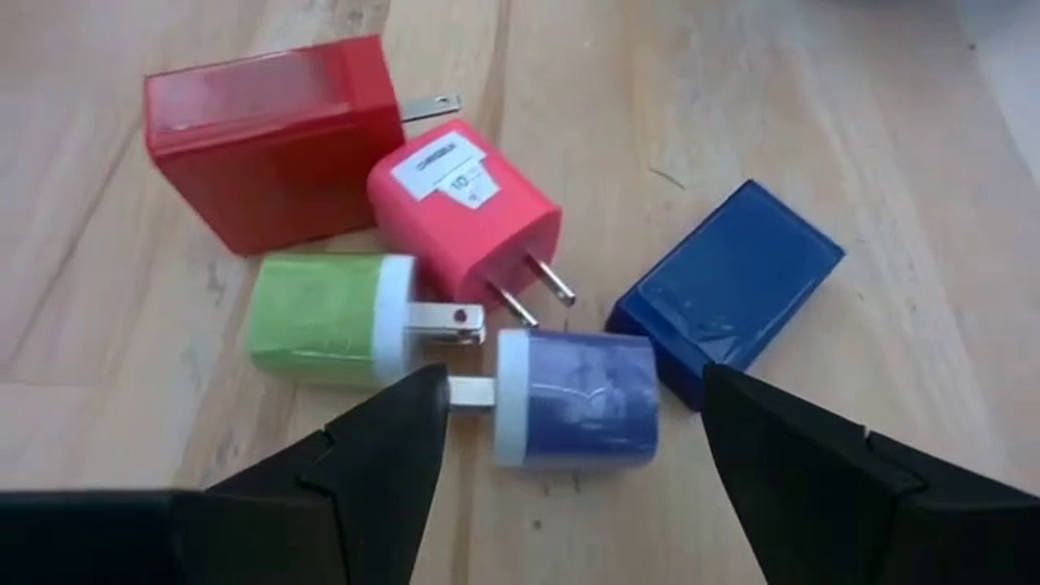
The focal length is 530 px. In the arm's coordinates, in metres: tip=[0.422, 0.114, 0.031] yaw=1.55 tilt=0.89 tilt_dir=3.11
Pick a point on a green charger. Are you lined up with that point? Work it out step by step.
Green charger: pixel (330, 317)
Spot straight below the gripper: (573, 384)
Offset right in the image: about -0.050 m
Offset up in the image: about 0.012 m
Image right, in the arm's axes = (cos(yaw), sin(yaw)) = (cos(1.55), sin(1.55)) = (0.021, 1.000)
Image up, in the arm's axes = (-sin(yaw), cos(yaw)) = (-1.000, 0.021)
Move = offset right * image right + offset up * image up = -0.050 * (0.021, 1.000) + 0.012 * (-1.000, 0.021) = (-0.013, -0.050) m
New position = tip + move = (0.422, 0.114) + (-0.013, -0.050) = (0.409, 0.064) m
Distance to move = sqrt((-0.013)^2 + (-0.050)^2) = 0.052 m
Lined up (within 0.02 m)? 0.052 >= 0.02, so no
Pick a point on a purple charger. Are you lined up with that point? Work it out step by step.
Purple charger: pixel (579, 398)
Spot straight below the gripper: (573, 384)
Offset right in the image: about 0.001 m
Offset up in the image: about -0.004 m
Image right, in the arm's axes = (cos(yaw), sin(yaw)) = (cos(1.55), sin(1.55)) = (0.021, 1.000)
Image up, in the arm's axes = (-sin(yaw), cos(yaw)) = (-1.000, 0.021)
Move = offset right * image right + offset up * image up = 0.001 * (0.021, 1.000) + (-0.004) * (-1.000, 0.021) = (0.004, 0.001) m
New position = tip + move = (0.422, 0.114) + (0.004, 0.001) = (0.426, 0.115) m
Distance to move = sqrt(0.004^2 + 0.001^2) = 0.004 m
Lined up (within 0.02 m)? 0.004 < 0.02, so yes
